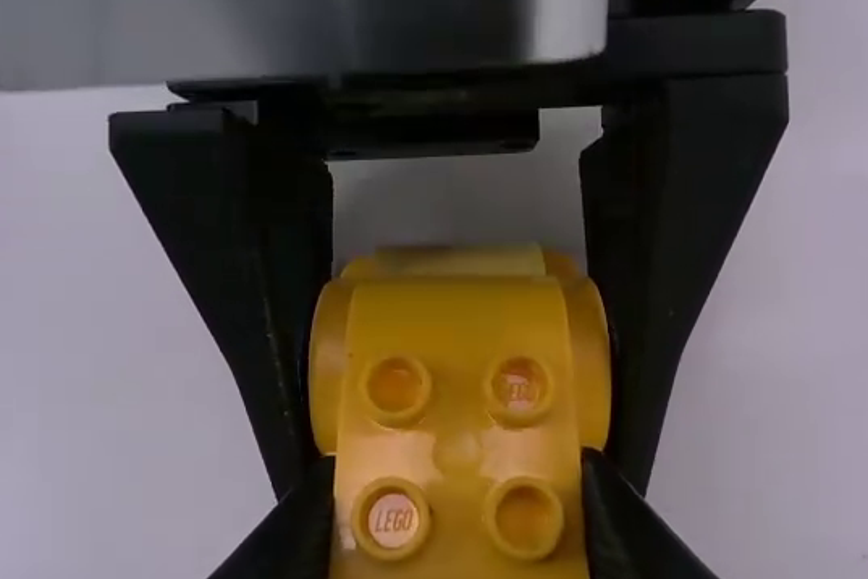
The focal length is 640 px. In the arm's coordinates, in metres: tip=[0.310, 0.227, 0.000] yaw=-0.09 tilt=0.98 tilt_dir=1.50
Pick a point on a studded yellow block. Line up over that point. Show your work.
Studded yellow block: at (461, 366)
Where the gripper would land: (459, 489)
Gap right in the image ≈ 0.001 m
Gap up in the image ≈ 0.014 m
Image right, in the arm's axes = (cos(yaw), sin(yaw)) = (cos(-0.09), sin(-0.09)) = (0.996, -0.090)
Image up, in the arm's axes = (-sin(yaw), cos(yaw)) = (0.090, 0.996)
Move = gap right × image right + gap up × image up = 0.001 × (0.996, -0.090) + 0.014 × (0.090, 0.996) = (0.002, 0.014) m
Target = tip + move = (0.310, 0.227) + (0.002, 0.014) = (0.312, 0.241) m
Length of the move = √(0.002² + 0.014²) = 0.014 m
Already lined up (within 0.02 m)? 0.014 < 0.02, so yes
